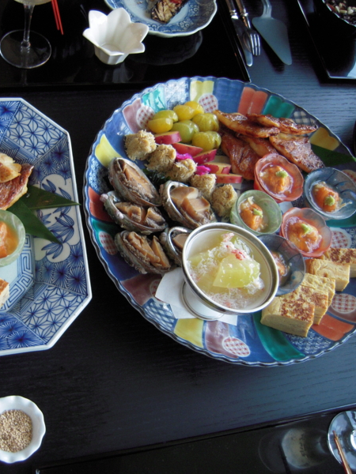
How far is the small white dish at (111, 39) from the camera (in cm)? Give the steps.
Opposite edges: (82, 33), (147, 33)
Actual size ≈ 9.7 cm
Apparent size = 147 - 82 = 65 px
Focal length ≈ 510 px
Distance from the camera = focal length * actual size / apparent size = 510 * 9.7 / 65 = 76.1 cm
